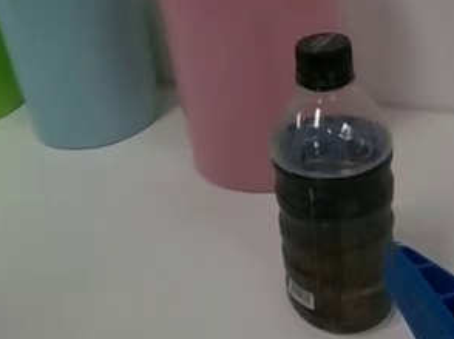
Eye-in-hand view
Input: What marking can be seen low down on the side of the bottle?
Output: There is a small white label that looks like a barcode.
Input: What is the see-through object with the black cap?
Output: It is a plastic bottle.
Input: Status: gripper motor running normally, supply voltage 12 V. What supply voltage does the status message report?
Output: 12 V
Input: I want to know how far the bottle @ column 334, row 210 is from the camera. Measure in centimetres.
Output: 33.3 centimeters, roughly.
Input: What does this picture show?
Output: A clear plastic bottle of dark liquid stands on a white surface in front of pink, light blue and green containers, with part of a blue gripper at the right edge.
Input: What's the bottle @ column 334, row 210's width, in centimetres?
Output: It measures about 6.5 centimeters.
